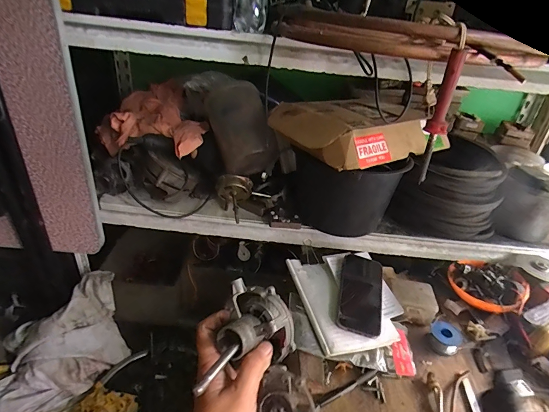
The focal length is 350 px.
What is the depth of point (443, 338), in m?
0.633
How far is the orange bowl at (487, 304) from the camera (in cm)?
74.4
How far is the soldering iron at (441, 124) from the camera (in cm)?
47.3
